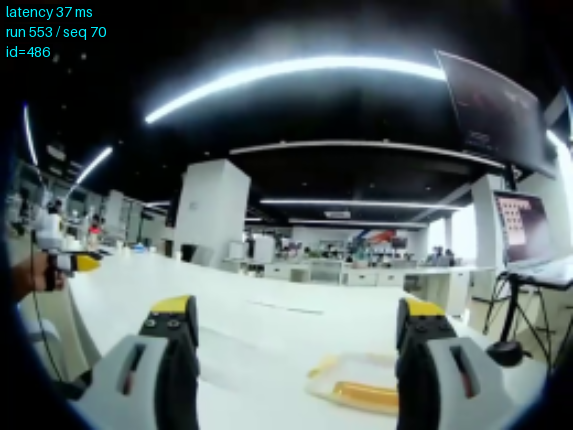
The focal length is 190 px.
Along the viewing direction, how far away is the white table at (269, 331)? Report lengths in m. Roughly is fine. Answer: 0.4m
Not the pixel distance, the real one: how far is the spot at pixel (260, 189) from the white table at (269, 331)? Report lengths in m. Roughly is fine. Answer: 4.7m
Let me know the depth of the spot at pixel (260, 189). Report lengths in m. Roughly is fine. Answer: 4.9m
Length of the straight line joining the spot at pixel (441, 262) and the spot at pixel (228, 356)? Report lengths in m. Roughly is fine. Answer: 5.3m
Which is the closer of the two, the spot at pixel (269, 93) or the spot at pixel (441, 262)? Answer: the spot at pixel (269, 93)
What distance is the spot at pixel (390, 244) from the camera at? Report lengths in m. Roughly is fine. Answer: 4.9m
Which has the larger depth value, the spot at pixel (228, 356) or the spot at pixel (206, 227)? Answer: the spot at pixel (206, 227)
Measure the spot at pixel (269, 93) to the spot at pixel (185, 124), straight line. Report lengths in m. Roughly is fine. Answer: 1.5m
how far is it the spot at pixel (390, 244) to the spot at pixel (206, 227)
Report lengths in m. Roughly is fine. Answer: 4.6m
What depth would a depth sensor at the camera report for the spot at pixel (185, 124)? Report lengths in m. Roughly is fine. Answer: 2.4m
